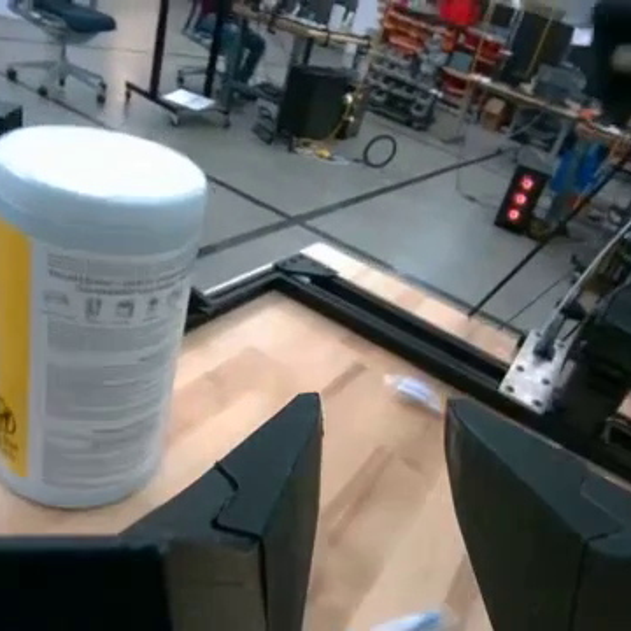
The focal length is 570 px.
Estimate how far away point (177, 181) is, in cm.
29.7
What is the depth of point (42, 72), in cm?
389.6
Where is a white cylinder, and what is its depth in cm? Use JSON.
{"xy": [95, 316], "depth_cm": 28.4}
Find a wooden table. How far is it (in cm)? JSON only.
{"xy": [363, 437], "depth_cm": 49.5}
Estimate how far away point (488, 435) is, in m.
0.087
